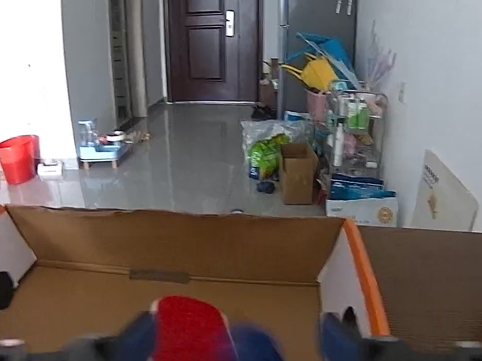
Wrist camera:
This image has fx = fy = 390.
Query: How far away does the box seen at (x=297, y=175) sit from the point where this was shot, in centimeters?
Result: 208.1
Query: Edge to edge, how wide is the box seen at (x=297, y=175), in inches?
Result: 7.7
